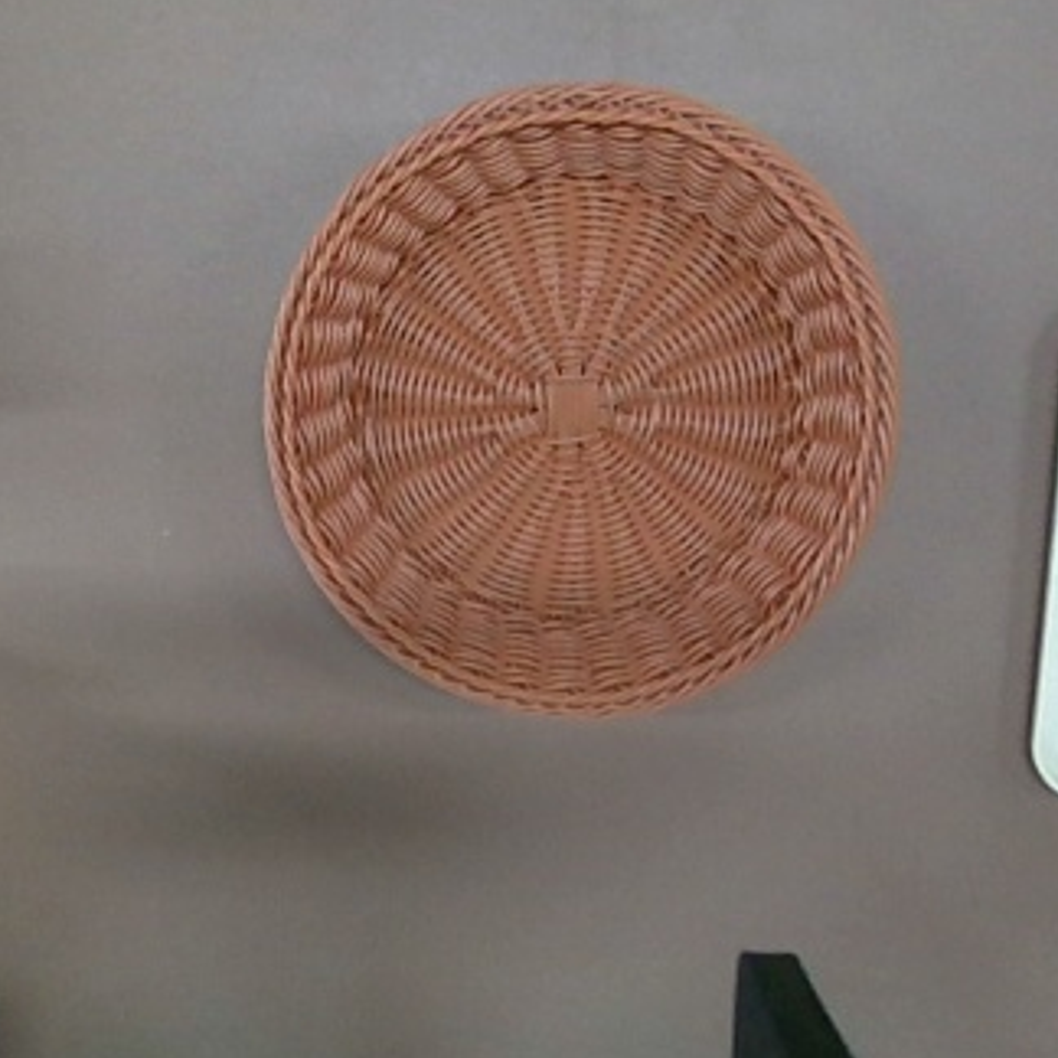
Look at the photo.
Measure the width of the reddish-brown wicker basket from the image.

About 289 millimetres

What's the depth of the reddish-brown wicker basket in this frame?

About 623 millimetres

